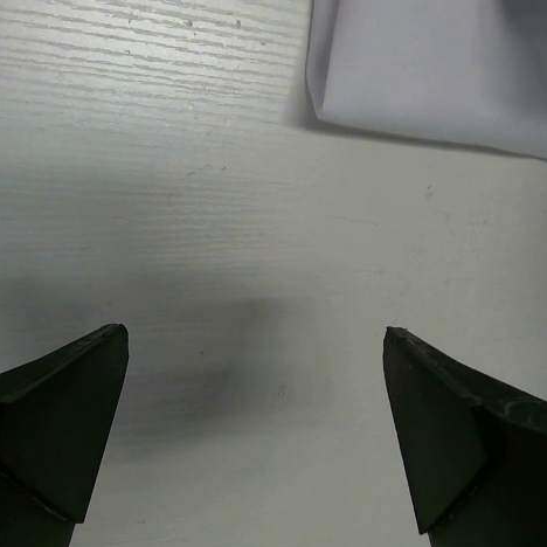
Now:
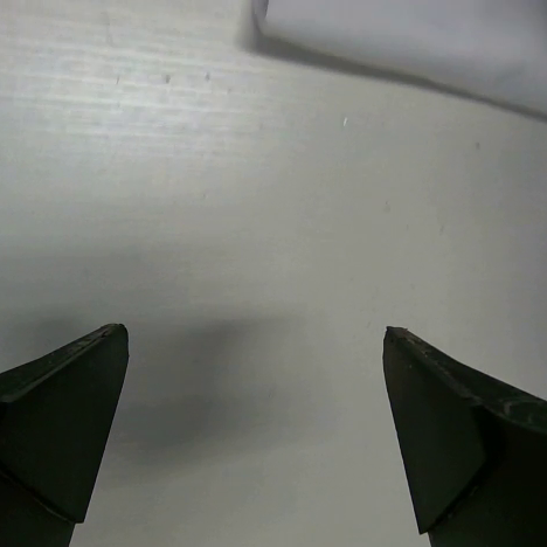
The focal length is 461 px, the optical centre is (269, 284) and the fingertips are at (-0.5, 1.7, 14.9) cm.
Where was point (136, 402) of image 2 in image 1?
[143, 376]
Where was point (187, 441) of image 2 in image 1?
[193, 420]
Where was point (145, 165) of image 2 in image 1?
[157, 127]
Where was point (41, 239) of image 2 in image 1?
[33, 207]
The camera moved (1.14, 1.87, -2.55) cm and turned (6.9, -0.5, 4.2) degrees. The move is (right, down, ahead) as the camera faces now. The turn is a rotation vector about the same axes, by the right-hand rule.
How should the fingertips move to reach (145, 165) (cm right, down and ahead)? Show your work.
Match in image 1: (157, 127)
Lens distortion: small
With the camera's turn undone = (157, 127) rotated by (-6.9, 0.5, -4.2) degrees = (156, 195)
Shift in y = 195 − 165 = 30 px
Pixels from centre = 195 − 284 = -89 px
Depth = (focal length × move down − pixels from centre × move ahead) ÷ shift = (461 × 1.87 − (-89) × (-2.55)) ÷ 30 = (862.07 − 226.95) ÷ 30 = 635.12 ÷ 30 = 21.2 cm
Right of the camera = (x − centre x) × depth ÷ focal length = (145 − 269) × 21.2 ÷ 461 = -5.7 cm
Down from the camera = (y − centre y) × depth ÷ focal length = (165 − 284) × 21.2 ÷ 461 = -5.5 cm
Offset = (right, down, depth) − fingertips = (-5.7, -5.5, 21.2) − (-0.5, 1.7, 14.9) = (-5.2, -7.2, 6.3) cm
Between the fingers? no
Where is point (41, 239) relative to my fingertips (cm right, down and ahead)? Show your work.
Match in image 1: (33, 207)
Lens distortion: small
With the camera's turn undone = (33, 207) rotated by (-6.9, 0.5, -4.2) degrees = (38, 280)
Shift in y = 280 − 239 = 41 px
Pixels from centre = 280 − 284 = -4 px
Depth = (focal length × move down − pixels from centre × move ahead) ÷ shift = (461 × 1.87 − (-4) × (-2.55)) ÷ 41 = (862.07 − 10.2) ÷ 41 = 851.87 ÷ 41 = 20.8 cm
Right of the camera = (x − centre x) × depth ÷ focal length = (41 − 269) × 20.8 ÷ 461 = -10.3 cm
Down from the camera = (y − centre y) × depth ÷ focal length = (239 − 284) × 20.8 ÷ 461 = -2.0 cm
Offset = (right, down, depth) − fingertips = (-10.3, -2.0, 20.8) − (-0.5, 1.7, 14.9) = (-9.8, -3.7, 5.9) cm
Between the fingers? no
